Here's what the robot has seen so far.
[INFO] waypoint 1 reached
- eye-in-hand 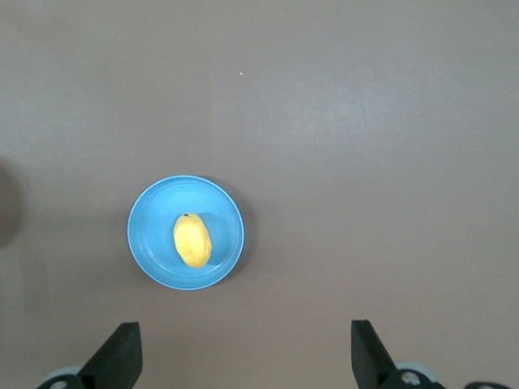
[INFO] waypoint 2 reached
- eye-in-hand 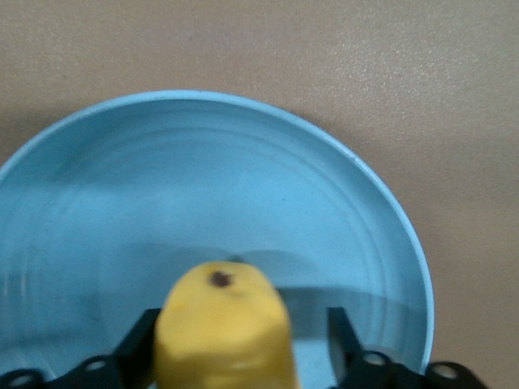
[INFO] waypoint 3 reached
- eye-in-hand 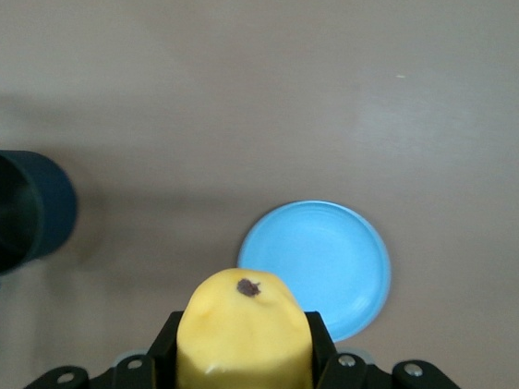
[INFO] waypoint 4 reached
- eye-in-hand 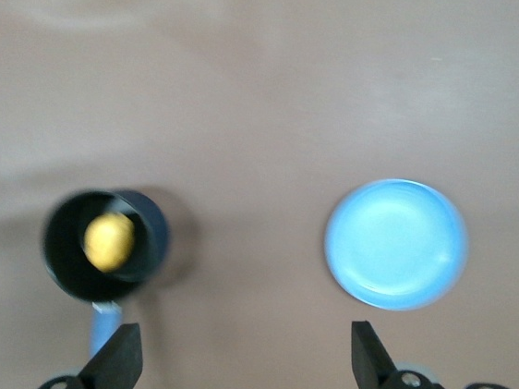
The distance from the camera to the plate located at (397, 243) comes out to 540 mm.
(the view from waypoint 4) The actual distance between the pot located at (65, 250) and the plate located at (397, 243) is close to 521 mm.
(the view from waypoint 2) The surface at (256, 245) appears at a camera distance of 154 mm.
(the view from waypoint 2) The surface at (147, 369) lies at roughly 123 mm from the camera.
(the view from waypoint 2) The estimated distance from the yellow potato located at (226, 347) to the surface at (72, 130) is 96 mm.
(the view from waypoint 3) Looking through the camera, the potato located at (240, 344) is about 119 mm away.
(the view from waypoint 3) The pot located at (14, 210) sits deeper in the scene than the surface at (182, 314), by 395 mm.
